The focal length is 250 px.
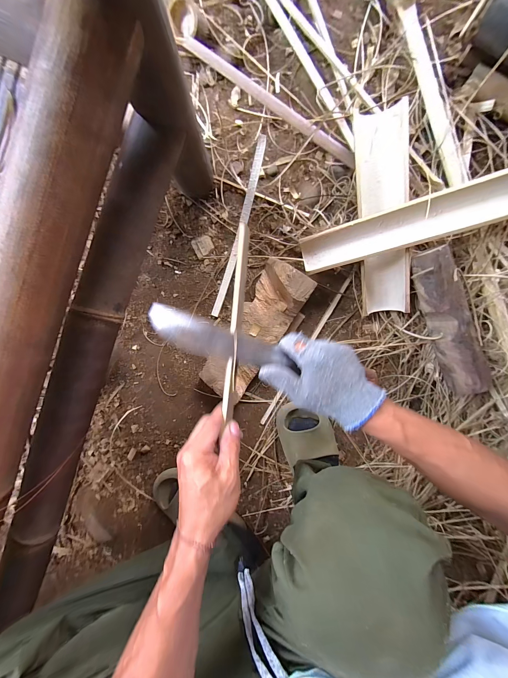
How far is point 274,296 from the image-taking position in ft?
1.656

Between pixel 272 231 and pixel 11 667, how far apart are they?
2.236 feet

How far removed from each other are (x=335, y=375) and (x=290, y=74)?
580 millimetres

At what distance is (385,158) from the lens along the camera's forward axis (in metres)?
0.438

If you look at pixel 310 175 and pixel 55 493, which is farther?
pixel 310 175

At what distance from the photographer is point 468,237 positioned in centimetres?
44.2

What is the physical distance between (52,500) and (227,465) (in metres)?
0.321

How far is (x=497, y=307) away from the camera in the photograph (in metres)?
0.456

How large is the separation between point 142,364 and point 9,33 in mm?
477

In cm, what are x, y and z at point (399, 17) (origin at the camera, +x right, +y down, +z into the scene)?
(25.9, -57.3, 45.0)

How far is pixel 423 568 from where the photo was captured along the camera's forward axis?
0.161 m

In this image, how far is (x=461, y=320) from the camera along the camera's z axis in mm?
431

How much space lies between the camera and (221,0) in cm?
45.8

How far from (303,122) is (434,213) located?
282mm

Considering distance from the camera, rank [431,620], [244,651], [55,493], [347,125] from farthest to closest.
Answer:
[347,125]
[55,493]
[244,651]
[431,620]

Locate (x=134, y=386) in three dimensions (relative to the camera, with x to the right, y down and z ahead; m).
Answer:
(-0.269, 0.106, 0.569)

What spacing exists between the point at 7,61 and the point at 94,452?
64.3 centimetres

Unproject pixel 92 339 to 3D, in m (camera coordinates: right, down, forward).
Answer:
(-0.217, 0.000, 0.340)

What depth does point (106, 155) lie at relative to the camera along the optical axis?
0.230 metres

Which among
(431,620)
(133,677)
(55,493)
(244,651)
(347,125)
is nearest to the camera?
(431,620)

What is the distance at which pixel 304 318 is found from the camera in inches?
21.21

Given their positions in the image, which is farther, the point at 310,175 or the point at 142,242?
the point at 310,175

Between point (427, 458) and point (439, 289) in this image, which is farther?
point (439, 289)
